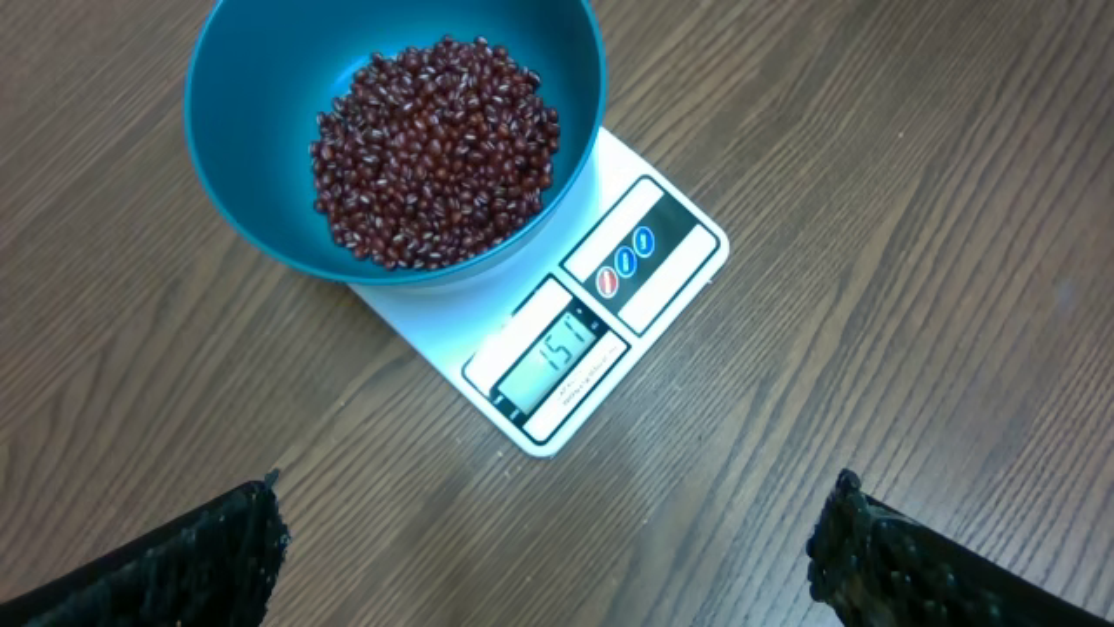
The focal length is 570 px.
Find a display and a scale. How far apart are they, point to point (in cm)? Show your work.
Display: at (547, 363), depth ≈ 28.1 cm
Scale: at (535, 331), depth ≈ 28.3 cm
Offset in the image plane ≈ 1.7 cm
Depth offset = 28.3 - 28.1 = 0.2 cm
Distance = √(offset in the image plane² + depth offset²) = √(1.7² + 0.2²) = 1.7 cm
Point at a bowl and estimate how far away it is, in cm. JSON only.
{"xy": [281, 53], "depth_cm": 25.9}
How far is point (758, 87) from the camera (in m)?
0.329
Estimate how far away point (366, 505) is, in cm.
28.5
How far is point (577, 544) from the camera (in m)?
0.279
